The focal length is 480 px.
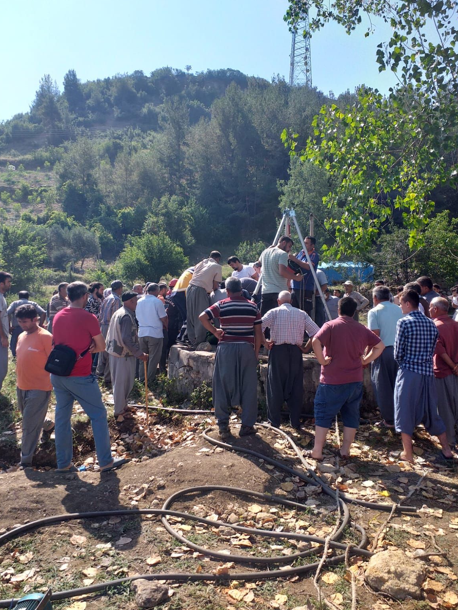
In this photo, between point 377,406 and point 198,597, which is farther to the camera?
point 377,406

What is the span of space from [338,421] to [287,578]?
3529mm

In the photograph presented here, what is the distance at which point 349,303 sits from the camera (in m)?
5.39

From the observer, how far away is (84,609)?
3.25 meters

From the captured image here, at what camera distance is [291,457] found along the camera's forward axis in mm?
5671

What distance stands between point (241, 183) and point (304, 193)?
12.8 metres

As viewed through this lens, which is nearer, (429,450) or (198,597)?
(198,597)

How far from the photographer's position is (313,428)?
21.8ft

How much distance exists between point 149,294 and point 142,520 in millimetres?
4741

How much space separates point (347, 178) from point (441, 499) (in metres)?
4.76

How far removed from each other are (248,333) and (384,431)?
95.6 inches

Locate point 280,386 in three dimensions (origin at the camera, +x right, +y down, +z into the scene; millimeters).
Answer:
(672, 1058, 6282)

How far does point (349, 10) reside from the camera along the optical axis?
7358 millimetres

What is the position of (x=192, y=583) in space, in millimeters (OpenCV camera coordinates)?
(-266, 2024, 3507)

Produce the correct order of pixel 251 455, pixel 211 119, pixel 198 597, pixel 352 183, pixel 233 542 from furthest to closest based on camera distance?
pixel 211 119 → pixel 352 183 → pixel 251 455 → pixel 233 542 → pixel 198 597

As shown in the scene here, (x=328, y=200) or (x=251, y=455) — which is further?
(x=328, y=200)

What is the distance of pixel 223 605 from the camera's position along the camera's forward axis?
3.31 m

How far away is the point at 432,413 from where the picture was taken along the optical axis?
5.45 metres

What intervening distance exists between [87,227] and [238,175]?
15548 mm

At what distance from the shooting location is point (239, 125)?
4519 centimetres

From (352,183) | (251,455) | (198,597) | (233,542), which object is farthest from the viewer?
(352,183)

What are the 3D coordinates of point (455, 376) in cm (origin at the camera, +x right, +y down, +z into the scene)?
(277, 87, 591)

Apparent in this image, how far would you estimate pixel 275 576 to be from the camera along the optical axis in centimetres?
360
